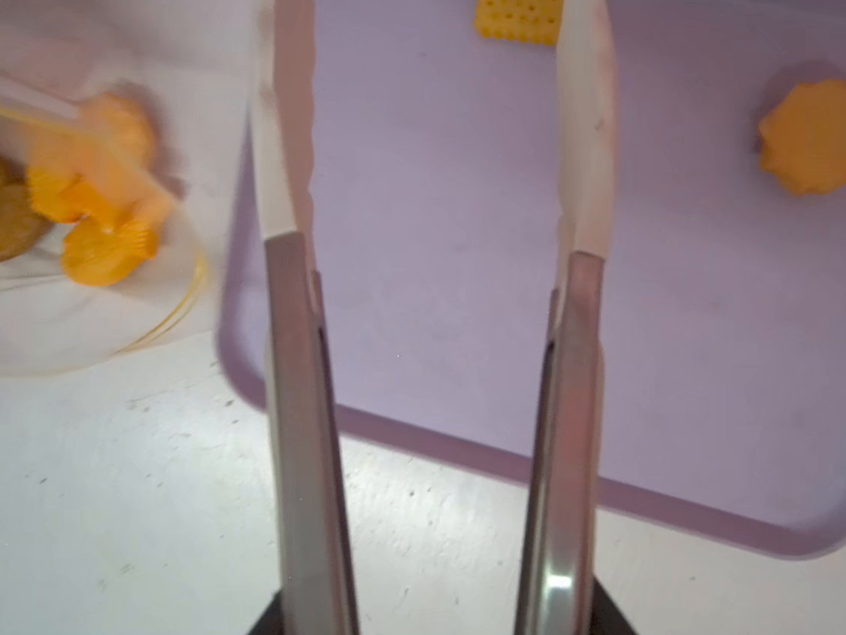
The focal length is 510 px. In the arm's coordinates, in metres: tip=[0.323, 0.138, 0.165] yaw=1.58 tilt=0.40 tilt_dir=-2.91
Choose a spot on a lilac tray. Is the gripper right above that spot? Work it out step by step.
Lilac tray: at (771, 299)
Going straight down, the gripper lands at: (480, 395)
Gap right in the image ≈ 0.132 m
Gap up in the image ≈ 0.046 m
Image right, in the arm's axes = (cos(yaw), sin(yaw)) = (cos(1.58), sin(1.58)) = (-0.009, 1.000)
Image up, in the arm's axes = (-sin(yaw), cos(yaw)) = (-1.000, -0.009)
Move = gap right × image right + gap up × image up = 0.132 × (-0.009, 1.000) + 0.046 × (-1.000, -0.009) = (-0.047, 0.132) m
New position = tip + move = (0.323, 0.138) + (-0.047, 0.132) = (0.276, 0.270) m
Distance to move = √((-0.047)² + 0.132²) = 0.140 m
Lined up (within 0.02 m)? 0.140 ≥ 0.02, so no
